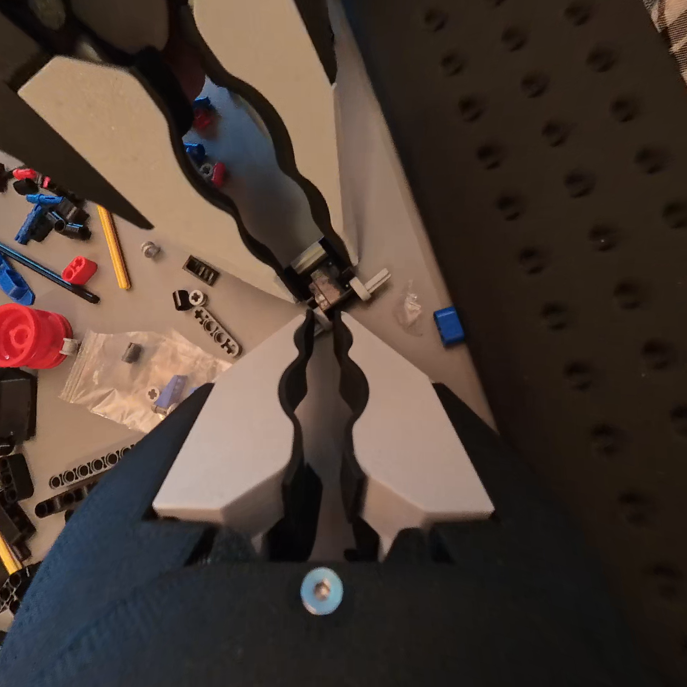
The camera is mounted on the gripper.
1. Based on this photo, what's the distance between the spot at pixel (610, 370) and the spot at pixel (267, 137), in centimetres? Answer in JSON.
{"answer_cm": 17.7}
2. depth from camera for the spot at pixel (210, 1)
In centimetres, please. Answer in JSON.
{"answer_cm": 8.4}
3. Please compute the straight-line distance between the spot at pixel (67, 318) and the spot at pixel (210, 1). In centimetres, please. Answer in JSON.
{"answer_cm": 16.2}
